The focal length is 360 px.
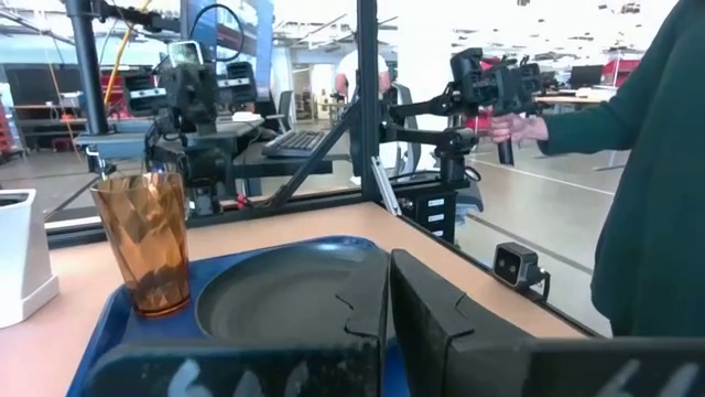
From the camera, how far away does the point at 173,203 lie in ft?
1.39

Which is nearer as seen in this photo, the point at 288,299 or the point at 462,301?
the point at 462,301

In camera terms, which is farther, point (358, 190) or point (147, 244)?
point (358, 190)

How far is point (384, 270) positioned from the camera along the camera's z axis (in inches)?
3.39

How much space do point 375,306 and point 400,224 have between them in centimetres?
71.2

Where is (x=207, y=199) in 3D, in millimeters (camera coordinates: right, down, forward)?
(-340, -7, 817)

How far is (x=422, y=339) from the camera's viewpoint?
0.231 feet

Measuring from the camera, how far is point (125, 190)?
0.39 metres

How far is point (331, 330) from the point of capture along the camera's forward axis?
0.06 meters

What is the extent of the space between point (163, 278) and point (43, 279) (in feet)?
0.62

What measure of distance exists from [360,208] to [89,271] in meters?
0.57

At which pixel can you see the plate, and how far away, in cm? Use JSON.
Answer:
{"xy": [288, 298], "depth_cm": 45.6}

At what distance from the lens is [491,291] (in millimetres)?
475

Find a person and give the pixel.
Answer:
(661, 165)

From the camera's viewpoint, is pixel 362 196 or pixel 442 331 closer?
pixel 442 331

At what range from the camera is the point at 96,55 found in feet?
3.52

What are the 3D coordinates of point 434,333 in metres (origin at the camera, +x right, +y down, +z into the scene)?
(0.014, 0.024, 0.064)

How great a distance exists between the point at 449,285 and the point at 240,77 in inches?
22.96

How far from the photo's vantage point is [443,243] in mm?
655
